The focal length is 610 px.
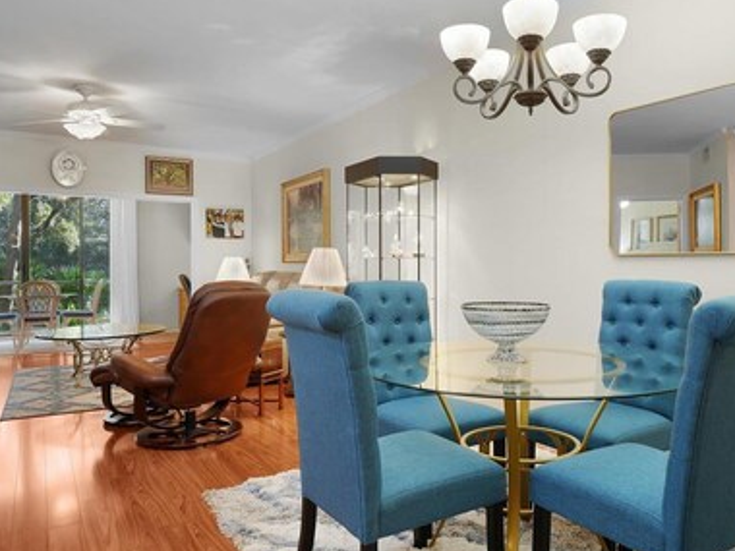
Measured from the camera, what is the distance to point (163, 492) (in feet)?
9.68

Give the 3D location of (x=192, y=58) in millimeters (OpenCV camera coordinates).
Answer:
(-1268, -1593, 4534)

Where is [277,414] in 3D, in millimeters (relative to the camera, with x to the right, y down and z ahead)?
(-620, 981, 4362)

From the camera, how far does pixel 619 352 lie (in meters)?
2.48

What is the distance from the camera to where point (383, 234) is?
17.1 ft

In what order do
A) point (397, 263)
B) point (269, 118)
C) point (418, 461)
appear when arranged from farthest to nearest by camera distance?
point (269, 118) > point (397, 263) > point (418, 461)

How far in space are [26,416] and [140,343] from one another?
3143 mm

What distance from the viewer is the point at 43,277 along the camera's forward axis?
8.17m

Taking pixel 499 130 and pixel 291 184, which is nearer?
pixel 499 130

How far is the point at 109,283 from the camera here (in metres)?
8.41

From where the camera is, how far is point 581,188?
326 cm

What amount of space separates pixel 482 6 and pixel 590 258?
5.22ft

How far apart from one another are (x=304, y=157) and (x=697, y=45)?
4.74 m

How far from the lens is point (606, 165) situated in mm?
3105

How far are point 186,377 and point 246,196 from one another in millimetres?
5227

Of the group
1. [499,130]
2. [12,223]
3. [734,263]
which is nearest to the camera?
[734,263]

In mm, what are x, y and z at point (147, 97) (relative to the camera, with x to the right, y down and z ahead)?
(-1938, -1593, 5553)

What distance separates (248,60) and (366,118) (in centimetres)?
131

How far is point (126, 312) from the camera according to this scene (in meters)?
8.37

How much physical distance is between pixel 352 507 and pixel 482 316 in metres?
0.86

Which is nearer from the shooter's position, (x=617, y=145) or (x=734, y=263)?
(x=734, y=263)

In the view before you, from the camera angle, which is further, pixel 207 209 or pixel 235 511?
pixel 207 209

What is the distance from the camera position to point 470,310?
2251 mm
